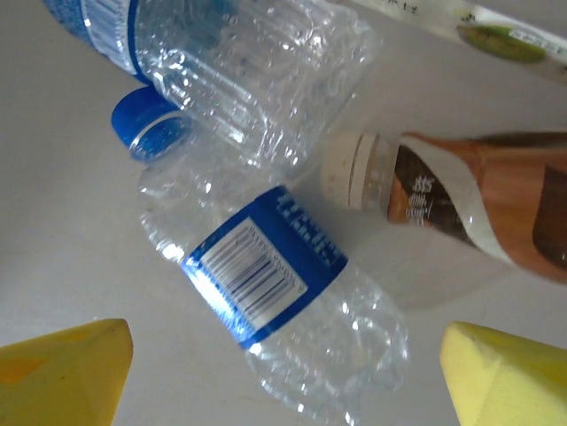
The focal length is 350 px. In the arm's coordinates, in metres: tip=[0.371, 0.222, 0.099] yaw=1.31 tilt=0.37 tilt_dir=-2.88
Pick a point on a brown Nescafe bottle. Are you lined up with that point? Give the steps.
Brown Nescafe bottle: pixel (491, 191)
Spot straight below the gripper: (300, 299)
Error right in the picture ~ 0.061 m
Error up in the picture ~ 0.038 m
Picture right, in the arm's axes = (cos(yaw), sin(yaw)) = (cos(1.31), sin(1.31)) = (0.258, 0.966)
Picture up, in the arm's axes = (-sin(yaw), cos(yaw)) = (-0.966, 0.258)
Move = error right * picture right + error up * picture up = 0.061 * (0.258, 0.966) + 0.038 * (-0.966, 0.258) = (-0.021, 0.069) m
Target = tip + move = (0.371, 0.222) + (-0.021, 0.069) = (0.350, 0.291) m
Length of the move = sqrt((-0.021)**2 + 0.069**2) = 0.072 m
Lined up (within 0.02 m)? 0.072 >= 0.02, so no
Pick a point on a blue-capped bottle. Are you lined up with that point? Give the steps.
Blue-capped bottle: pixel (317, 328)
Spot straight below the gripper: (300, 299)
Error right in the picture ~ 0.006 m
Error up in the picture ~ -0.011 m
Picture right, in the arm's axes = (cos(yaw), sin(yaw)) = (cos(1.31), sin(1.31)) = (0.258, 0.966)
Picture up, in the arm's axes = (-sin(yaw), cos(yaw)) = (-0.966, 0.258)
Move = error right * picture right + error up * picture up = 0.006 * (0.258, 0.966) + (-0.011) * (-0.966, 0.258) = (0.012, 0.003) m
Target = tip + move = (0.371, 0.222) + (0.012, 0.003) = (0.383, 0.225) m
Length of the move = sqrt(0.012**2 + 0.003**2) = 0.012 m
Lined up (within 0.02 m)? 0.012 < 0.02, so yes
